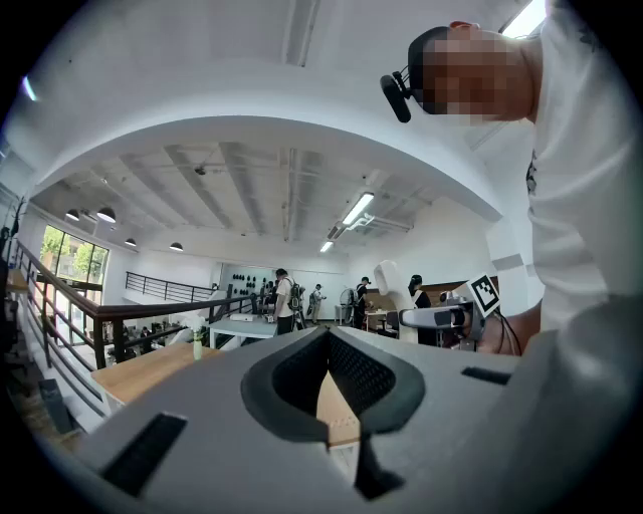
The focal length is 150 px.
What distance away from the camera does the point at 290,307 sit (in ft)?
7.17

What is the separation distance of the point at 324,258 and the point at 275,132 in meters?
5.88

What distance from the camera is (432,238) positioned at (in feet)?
9.01

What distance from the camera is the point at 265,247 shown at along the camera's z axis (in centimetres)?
631.2

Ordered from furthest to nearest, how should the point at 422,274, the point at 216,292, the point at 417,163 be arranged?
the point at 216,292
the point at 422,274
the point at 417,163

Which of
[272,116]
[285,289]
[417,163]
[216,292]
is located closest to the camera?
[272,116]

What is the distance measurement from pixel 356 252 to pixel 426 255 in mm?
3160

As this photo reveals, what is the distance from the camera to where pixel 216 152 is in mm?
2310

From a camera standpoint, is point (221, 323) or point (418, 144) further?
point (221, 323)

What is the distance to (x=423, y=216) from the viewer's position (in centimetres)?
298.2

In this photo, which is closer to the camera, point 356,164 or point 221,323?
point 221,323

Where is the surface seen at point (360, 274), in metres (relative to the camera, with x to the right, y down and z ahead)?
(1.315, 0.749, 5.450)

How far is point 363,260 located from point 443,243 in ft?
9.89

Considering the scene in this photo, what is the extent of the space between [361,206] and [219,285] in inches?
259.83

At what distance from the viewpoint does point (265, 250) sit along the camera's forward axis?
6.28 meters

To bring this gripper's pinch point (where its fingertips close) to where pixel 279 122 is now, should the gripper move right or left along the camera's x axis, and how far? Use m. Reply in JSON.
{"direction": "left", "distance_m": 0.270}

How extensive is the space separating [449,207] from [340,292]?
4.92 metres

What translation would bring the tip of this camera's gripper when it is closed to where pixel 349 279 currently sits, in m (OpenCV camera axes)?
(1.026, 1.008, 6.111)

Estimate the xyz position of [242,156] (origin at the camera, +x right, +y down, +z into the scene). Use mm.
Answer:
(-1630, -1964, 2498)

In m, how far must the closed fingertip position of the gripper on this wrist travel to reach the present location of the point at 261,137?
1.14

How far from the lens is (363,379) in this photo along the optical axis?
0.07m

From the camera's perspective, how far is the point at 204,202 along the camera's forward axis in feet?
12.66

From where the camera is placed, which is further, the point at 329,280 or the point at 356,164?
the point at 329,280

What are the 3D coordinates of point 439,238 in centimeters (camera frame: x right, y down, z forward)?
(229.0, -31.6, 258.7)

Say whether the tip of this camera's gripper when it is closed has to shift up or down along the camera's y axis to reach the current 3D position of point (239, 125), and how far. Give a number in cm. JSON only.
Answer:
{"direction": "up", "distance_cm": 84.7}

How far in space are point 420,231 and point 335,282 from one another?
4.07 metres

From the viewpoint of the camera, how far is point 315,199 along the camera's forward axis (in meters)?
3.66
